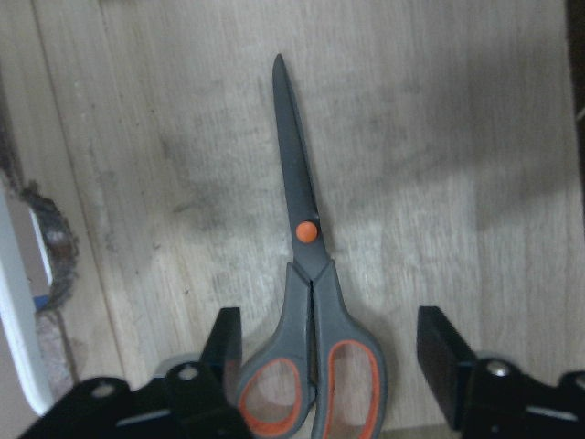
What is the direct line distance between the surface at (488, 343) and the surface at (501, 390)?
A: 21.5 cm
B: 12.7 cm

B

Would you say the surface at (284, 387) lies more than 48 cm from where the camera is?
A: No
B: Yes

A

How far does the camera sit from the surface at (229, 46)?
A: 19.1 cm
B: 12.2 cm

A

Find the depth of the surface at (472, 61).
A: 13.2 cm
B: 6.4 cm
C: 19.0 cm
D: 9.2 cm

C

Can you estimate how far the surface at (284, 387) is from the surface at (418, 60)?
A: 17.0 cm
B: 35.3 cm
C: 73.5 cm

A

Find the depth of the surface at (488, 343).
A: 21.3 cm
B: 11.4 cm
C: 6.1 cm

A

